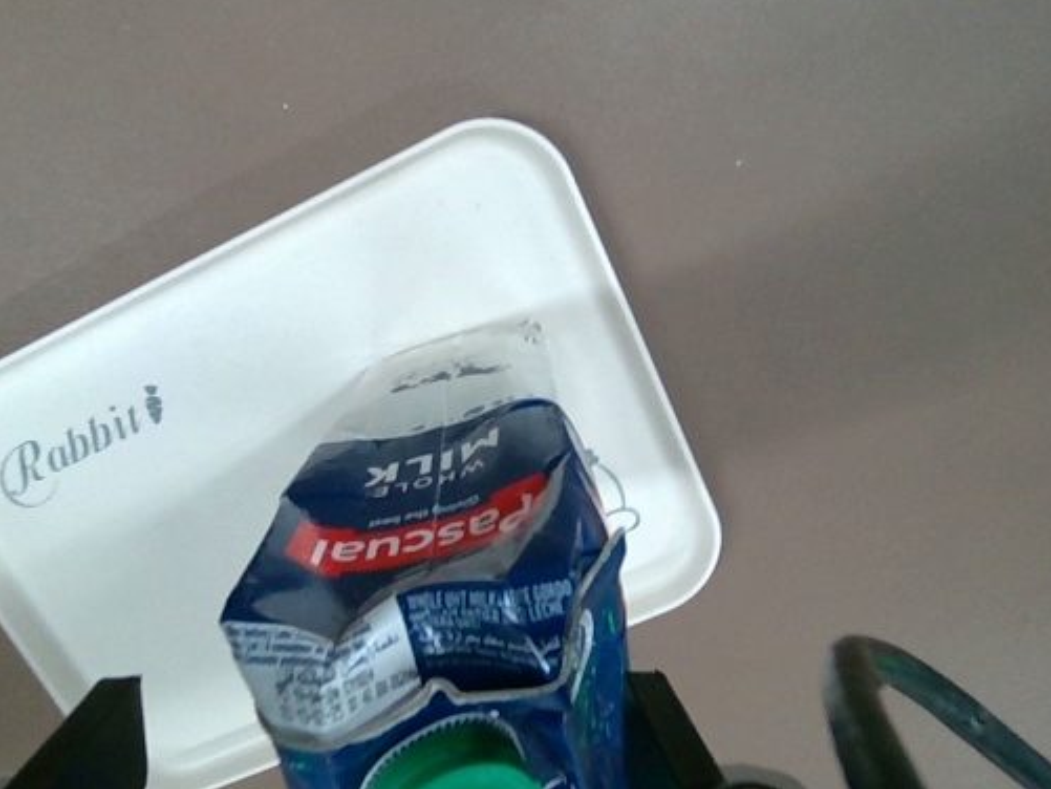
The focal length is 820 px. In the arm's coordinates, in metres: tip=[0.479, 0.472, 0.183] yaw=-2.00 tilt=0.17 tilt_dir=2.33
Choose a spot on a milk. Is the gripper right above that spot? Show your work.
Milk: pixel (443, 622)
Spot straight below the gripper: (383, 687)
Gap right in the picture ≈ 0.013 m
Gap up in the picture ≈ 0.027 m
Picture right, in the arm's axes = (cos(yaw), sin(yaw)) = (cos(-2.00), sin(-2.00)) = (-0.416, -0.909)
Picture up, in the arm's axes = (-sin(yaw), cos(yaw)) = (0.909, -0.416)
Move = gap right × picture right + gap up × picture up = 0.013 × (-0.416, -0.909) + 0.027 × (0.909, -0.416) = (0.019, -0.023) m
Target = tip + move = (0.479, 0.472) + (0.019, -0.023) = (0.498, 0.449) m
Distance to move = √(0.019² + (-0.023)²) = 0.030 m
Lined up (within 0.02 m)? 0.030 ≥ 0.02, so no
